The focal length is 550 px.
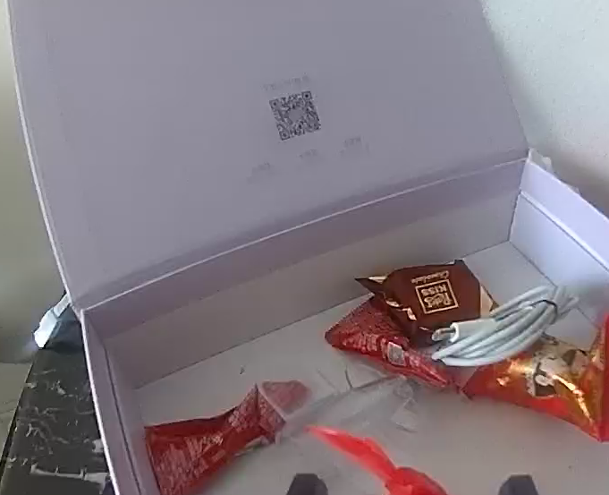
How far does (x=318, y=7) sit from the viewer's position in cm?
23.9

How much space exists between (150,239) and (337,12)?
0.427 ft

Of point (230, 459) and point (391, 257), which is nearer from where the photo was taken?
point (230, 459)

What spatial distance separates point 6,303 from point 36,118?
585 millimetres

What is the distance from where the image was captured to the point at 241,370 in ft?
0.801

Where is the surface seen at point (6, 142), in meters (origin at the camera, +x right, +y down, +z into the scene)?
(-0.327, -0.124, 0.532)

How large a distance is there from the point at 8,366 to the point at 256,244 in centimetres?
58.2

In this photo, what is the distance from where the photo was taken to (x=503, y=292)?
0.860 ft

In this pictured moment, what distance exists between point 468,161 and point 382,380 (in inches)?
4.30

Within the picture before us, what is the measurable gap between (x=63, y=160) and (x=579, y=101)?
0.242 m

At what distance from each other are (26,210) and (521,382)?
58.8 cm

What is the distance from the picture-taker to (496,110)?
10.04 inches

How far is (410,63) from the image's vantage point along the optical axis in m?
0.246

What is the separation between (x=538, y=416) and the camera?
207 mm

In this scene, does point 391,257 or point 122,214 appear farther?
point 391,257

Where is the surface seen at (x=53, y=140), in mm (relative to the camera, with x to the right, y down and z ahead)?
(-105, -47, 209)

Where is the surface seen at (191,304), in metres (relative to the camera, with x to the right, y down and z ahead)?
(-0.048, 0.023, 0.229)

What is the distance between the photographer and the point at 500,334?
0.190 metres

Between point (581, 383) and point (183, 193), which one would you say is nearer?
point (581, 383)

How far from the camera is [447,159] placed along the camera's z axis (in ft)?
0.811

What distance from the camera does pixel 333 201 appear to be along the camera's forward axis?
23.3 cm
